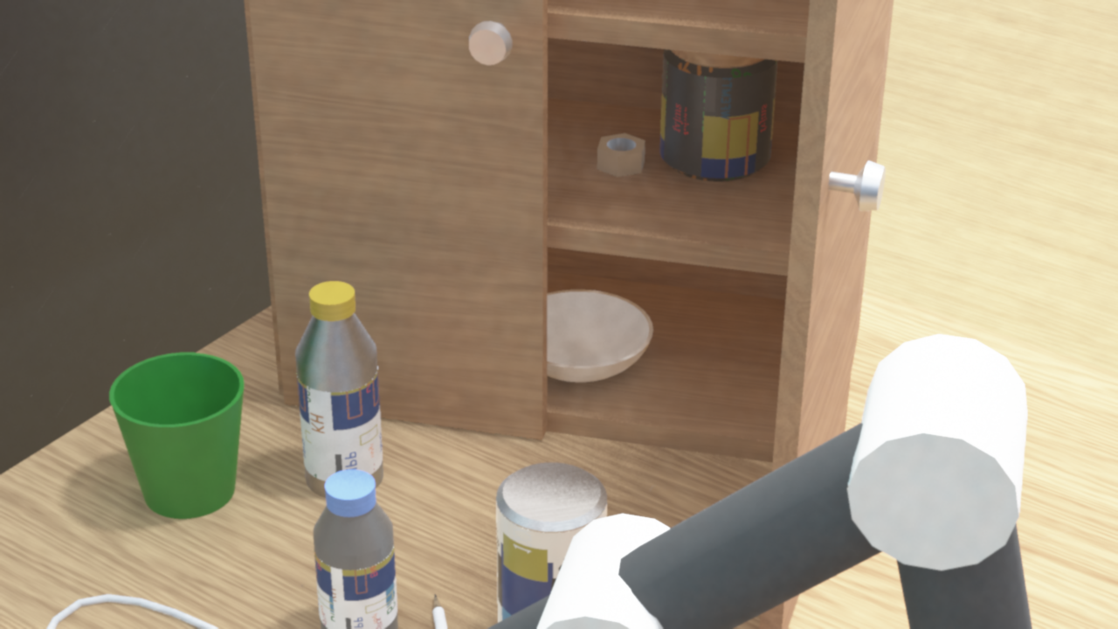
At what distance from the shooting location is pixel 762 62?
1.305 metres

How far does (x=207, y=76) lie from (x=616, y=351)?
0.473 metres

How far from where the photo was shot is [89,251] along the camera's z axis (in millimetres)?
1592

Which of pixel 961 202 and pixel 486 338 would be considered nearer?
pixel 486 338

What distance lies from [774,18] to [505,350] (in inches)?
12.06

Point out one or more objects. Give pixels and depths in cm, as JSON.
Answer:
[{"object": "bowl", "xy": [593, 335], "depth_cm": 144.8}, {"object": "jar", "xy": [716, 114], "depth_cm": 130.8}]

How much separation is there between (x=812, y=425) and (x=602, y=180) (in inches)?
11.34

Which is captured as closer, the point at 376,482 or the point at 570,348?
the point at 376,482

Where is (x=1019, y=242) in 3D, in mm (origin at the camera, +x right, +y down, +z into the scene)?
(834, -130, 3410)

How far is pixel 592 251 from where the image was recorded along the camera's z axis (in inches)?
50.78

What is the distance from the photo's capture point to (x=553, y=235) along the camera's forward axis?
4.234ft

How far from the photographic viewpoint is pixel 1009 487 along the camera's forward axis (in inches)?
26.63

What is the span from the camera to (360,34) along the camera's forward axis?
4.025 ft

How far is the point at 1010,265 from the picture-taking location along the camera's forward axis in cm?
334.1

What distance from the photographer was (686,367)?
142.0 cm

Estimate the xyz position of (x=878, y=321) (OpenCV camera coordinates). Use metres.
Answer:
(0.256, 0.005, 1.510)

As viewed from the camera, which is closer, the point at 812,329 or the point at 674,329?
the point at 812,329

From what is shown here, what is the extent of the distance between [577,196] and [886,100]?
2700 millimetres
